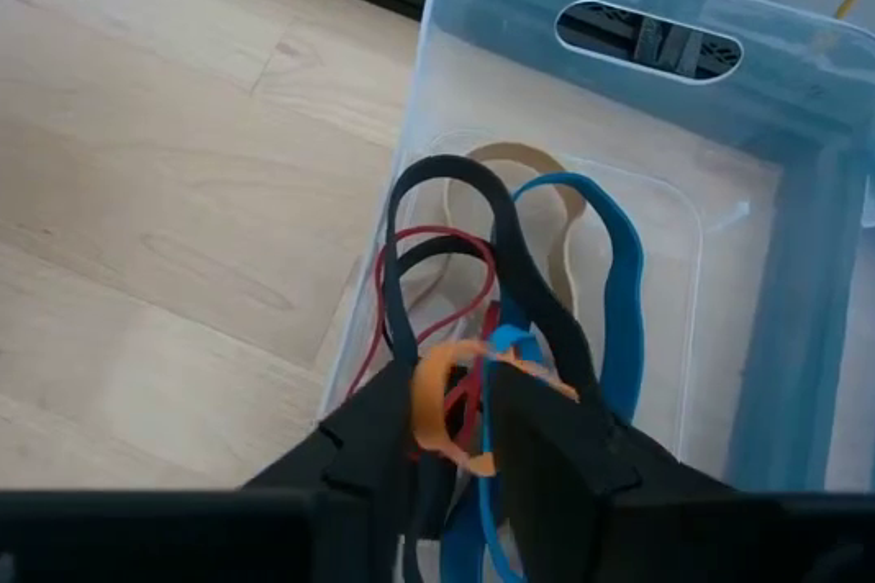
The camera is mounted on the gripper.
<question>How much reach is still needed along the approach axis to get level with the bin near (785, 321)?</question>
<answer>8.5 cm.</answer>
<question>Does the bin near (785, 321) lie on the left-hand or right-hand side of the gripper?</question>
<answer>Right.</answer>
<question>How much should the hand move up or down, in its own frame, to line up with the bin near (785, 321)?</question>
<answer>2.4 cm down.</answer>
